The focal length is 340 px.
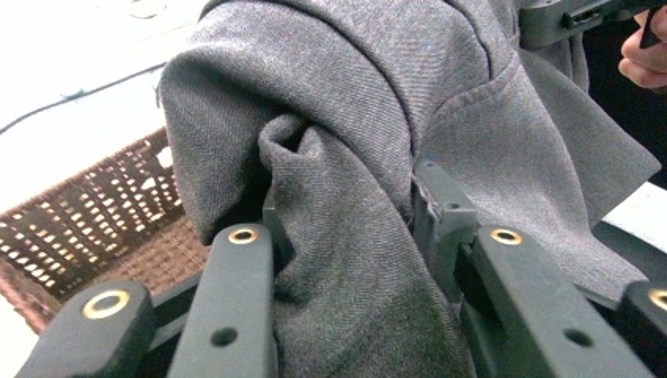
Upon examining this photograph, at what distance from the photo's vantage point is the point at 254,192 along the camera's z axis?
96 millimetres

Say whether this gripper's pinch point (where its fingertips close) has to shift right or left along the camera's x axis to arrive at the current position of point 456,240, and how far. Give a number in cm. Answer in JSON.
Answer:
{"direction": "right", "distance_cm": 1.8}

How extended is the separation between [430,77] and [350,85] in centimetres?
3.1

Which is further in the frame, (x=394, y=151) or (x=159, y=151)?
(x=159, y=151)

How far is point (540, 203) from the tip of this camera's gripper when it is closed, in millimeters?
96

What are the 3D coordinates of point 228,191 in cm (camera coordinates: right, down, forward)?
(-2.9, 0.1, 9.3)

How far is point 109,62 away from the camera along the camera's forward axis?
5.027ft

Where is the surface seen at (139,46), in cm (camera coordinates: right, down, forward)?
(-92.6, -68.0, 161.4)

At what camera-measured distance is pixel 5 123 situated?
49.52 inches

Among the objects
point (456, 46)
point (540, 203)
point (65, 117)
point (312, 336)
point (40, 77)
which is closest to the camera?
point (312, 336)

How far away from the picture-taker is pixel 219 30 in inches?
3.60

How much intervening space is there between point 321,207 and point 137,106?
157.9 centimetres

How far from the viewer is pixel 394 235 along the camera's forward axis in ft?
0.272

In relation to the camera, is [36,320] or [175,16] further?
[175,16]

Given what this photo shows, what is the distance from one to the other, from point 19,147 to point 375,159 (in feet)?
5.234

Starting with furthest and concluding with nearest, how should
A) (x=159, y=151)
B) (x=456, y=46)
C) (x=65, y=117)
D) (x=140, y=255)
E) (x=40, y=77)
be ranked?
1. (x=40, y=77)
2. (x=65, y=117)
3. (x=140, y=255)
4. (x=159, y=151)
5. (x=456, y=46)

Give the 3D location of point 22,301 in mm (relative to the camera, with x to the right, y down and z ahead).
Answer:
(-205, 74, 224)

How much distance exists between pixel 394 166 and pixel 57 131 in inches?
62.72

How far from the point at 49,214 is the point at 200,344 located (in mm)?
325

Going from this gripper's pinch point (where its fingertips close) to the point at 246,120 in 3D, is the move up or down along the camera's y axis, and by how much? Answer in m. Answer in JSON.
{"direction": "up", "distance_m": 0.020}

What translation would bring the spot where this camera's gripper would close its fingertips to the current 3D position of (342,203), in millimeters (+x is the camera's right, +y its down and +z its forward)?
(-8, 2, -27)

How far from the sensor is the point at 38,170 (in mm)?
1161

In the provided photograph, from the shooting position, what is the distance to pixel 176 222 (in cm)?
40.6

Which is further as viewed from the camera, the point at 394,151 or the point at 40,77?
the point at 40,77

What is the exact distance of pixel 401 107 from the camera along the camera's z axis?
9.7cm

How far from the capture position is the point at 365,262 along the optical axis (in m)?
0.083

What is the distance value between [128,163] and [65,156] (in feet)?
3.836
